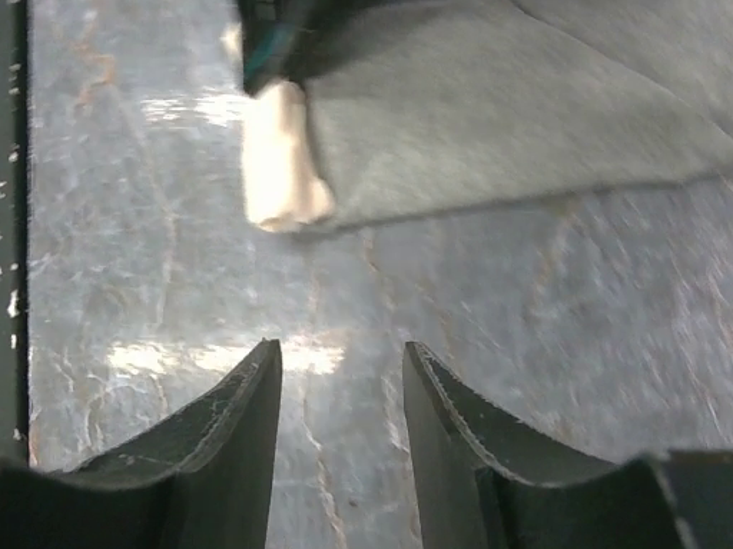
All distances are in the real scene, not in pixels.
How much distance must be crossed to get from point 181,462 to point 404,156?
198 millimetres

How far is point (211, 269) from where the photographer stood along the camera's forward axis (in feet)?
0.851

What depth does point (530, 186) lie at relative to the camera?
24.9 centimetres

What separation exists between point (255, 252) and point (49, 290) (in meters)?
0.104

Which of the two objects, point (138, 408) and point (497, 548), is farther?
point (138, 408)

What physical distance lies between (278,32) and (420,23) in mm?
73

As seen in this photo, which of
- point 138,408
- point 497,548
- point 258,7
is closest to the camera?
point 497,548

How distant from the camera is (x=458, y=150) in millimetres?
251

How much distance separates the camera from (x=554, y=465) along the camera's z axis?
2.96 inches

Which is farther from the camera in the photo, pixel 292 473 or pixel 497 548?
pixel 292 473

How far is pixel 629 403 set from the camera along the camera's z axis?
245 mm

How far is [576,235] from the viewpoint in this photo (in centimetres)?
24.7

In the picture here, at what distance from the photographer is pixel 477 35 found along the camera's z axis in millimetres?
251

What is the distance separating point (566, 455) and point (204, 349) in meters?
0.207

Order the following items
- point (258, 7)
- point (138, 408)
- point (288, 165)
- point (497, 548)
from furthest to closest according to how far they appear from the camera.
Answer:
point (138, 408), point (288, 165), point (258, 7), point (497, 548)

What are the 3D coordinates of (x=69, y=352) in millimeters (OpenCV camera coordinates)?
(-144, 38, 264)

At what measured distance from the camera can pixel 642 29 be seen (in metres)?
0.246

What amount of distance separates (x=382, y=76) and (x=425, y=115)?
2.6 centimetres

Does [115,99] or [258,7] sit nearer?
[258,7]

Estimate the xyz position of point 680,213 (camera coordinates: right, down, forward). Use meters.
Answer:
(0.135, -0.026, 0.244)

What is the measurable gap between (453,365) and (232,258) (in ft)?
0.367

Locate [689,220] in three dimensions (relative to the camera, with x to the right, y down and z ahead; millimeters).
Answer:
(139, -23, 244)

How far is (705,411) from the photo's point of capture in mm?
242
